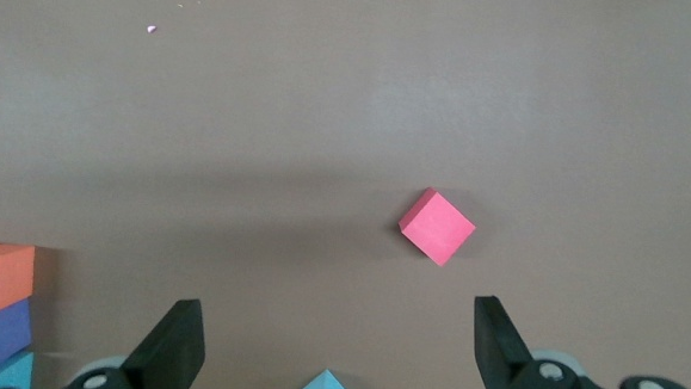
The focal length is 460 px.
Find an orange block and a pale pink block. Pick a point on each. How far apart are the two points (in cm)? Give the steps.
Orange block: pixel (7, 261), depth ≈ 52.3 cm
Pale pink block: pixel (435, 226), depth ≈ 51.0 cm
Difference in the image plane ≈ 48.8 cm
Depth difference = 52.3 - 51.0 = 1.3 cm
Distance = sqrt(difference in the image plane^2 + depth difference^2) = sqrt(48.8^2 + 1.3^2) = 48.8 cm
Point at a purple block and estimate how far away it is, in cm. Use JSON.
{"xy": [7, 325], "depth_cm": 53.0}
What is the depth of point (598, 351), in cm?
56.6
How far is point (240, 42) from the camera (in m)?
0.569
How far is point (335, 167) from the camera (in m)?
0.568
